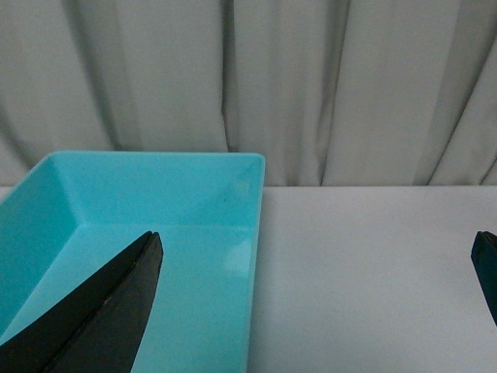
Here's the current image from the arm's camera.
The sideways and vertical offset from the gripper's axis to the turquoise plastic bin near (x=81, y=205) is 241 mm left and 215 mm down.
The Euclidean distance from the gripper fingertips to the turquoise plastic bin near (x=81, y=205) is 434 mm.
